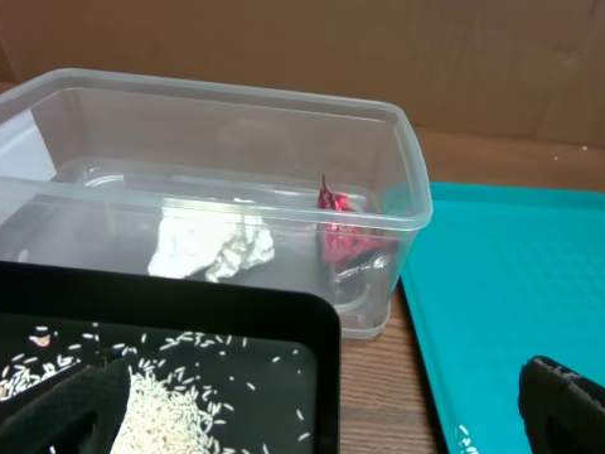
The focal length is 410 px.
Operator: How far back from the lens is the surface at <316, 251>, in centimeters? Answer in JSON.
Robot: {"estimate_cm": 24.8}
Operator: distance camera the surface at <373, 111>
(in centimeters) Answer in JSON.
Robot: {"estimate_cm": 36.3}
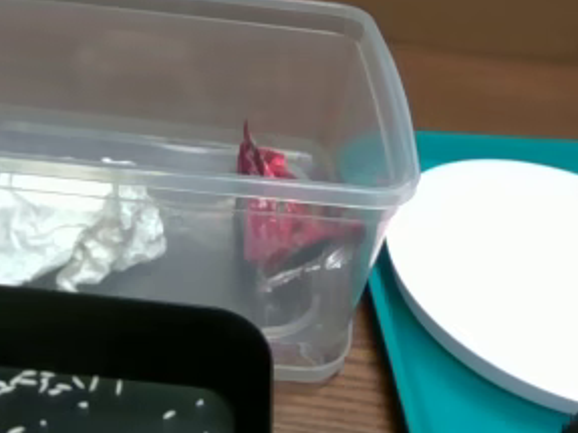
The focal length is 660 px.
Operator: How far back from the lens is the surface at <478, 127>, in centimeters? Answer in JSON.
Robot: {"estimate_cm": 50.5}
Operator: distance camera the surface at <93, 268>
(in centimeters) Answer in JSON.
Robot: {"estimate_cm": 27.4}
